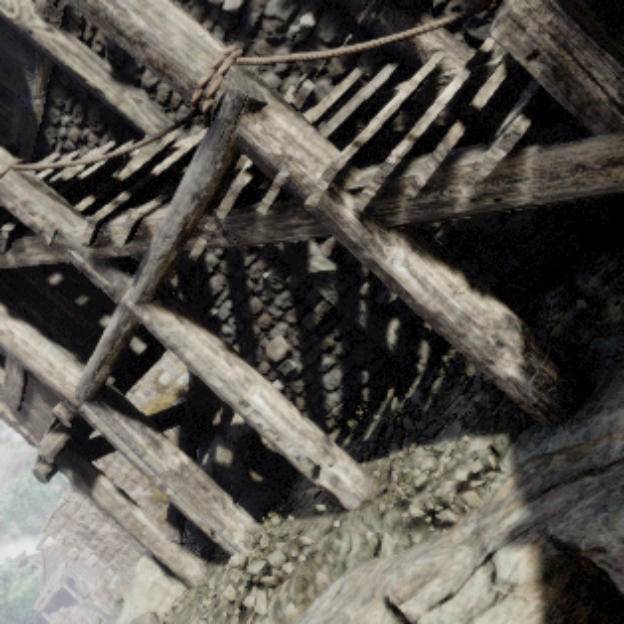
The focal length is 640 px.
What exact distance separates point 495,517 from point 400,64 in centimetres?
398

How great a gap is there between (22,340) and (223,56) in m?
4.74

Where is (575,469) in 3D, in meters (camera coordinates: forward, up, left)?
(4.16, -1.02, -1.62)

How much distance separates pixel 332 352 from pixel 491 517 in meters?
4.10

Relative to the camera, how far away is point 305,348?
337 inches

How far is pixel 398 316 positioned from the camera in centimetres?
764

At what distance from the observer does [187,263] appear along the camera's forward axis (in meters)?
8.65

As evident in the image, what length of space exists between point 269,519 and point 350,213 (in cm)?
553

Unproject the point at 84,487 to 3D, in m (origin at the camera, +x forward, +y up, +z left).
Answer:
(9.24, -2.74, 3.54)

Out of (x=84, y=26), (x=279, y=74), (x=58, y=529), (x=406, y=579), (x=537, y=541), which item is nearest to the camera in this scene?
(x=537, y=541)

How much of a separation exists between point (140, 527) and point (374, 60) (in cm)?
716

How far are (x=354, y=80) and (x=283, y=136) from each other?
6.69 ft

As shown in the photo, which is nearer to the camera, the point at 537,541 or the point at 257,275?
the point at 537,541

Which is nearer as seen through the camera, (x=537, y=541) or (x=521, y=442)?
(x=537, y=541)

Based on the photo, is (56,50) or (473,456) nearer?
(473,456)

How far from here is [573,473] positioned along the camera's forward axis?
4143mm

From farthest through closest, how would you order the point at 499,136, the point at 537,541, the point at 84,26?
1. the point at 84,26
2. the point at 499,136
3. the point at 537,541

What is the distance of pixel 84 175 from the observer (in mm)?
7111

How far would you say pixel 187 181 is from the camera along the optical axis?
16.2 feet

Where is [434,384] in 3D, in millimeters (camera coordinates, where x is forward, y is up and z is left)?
(6887, -803, -1246)

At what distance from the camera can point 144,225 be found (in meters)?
5.46

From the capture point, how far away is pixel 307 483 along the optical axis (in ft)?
27.6

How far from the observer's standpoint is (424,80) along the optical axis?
5759mm
